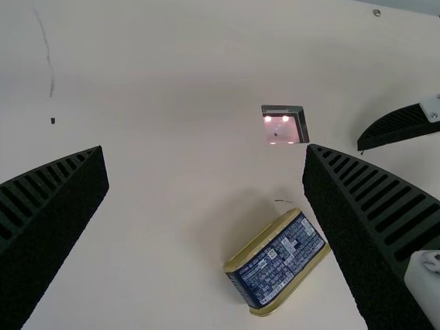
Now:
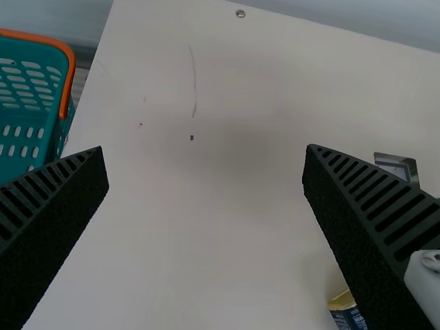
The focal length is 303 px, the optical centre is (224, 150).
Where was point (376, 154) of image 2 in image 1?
[264, 107]
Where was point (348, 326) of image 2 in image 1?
[239, 285]
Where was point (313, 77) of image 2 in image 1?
[192, 31]
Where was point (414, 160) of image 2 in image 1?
[301, 107]
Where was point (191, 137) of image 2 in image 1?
[52, 120]
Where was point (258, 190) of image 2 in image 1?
[140, 165]
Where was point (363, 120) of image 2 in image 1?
[249, 73]
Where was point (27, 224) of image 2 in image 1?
on the gripper
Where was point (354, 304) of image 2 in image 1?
[241, 265]
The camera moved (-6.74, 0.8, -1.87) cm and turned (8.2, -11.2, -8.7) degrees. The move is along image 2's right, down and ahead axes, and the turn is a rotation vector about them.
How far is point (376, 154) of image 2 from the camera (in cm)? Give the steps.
Match in image 1: (264, 107)
Lens distortion: small
Without the rotation = (264, 107) rotated by (-8.2, 11.2, 8.7) degrees = (329, 161)
Parallax in x = 329 - 376 = -47 px
Pixels from centre = 329 - 224 = 105 px
Depth = (focal length · move right - pixels from centre · move ahead) / parallax = (303 · (-6.74) - 105 · (-1.87)) / (-47) = (-2042.22 - (-196.35)) / (-47) = -1845.87 / (-47) = 39.3 cm
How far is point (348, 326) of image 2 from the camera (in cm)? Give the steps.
Match in image 1: (239, 285)
Lens distortion: small
Without the rotation = (239, 285) rotated by (-8.2, 11.2, 8.7) degrees = (277, 351)
Parallax in x = 277 - 348 = -71 px
Pixels from centre = 277 - 224 = 53 px
Depth = (focal length · move right - pixels from centre · move ahead) / parallax = (303 · (-6.74) - 53 · (-1.87)) / (-71) = (-2042.22 - (-99.11)) / (-71) = -1943.11 / (-71) = 27.4 cm
